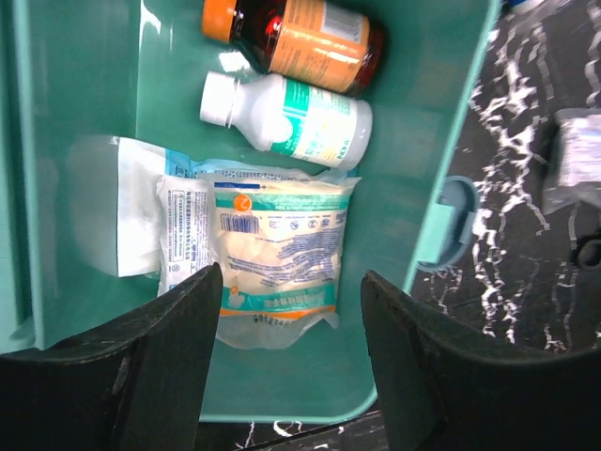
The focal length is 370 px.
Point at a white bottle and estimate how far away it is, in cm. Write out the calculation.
Position in the image: (291, 117)
Edges: (203, 92), (367, 142)
Apparent size = sqrt((367 - 203)^2 + (142 - 92)^2) = 171 px
Real size ≈ 9.8 cm
Depth = focal length * real size / apparent size = 370 * 9.8 / 171 = 21.2 cm
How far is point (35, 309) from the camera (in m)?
0.143
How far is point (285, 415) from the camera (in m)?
0.195
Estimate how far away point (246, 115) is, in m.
0.209
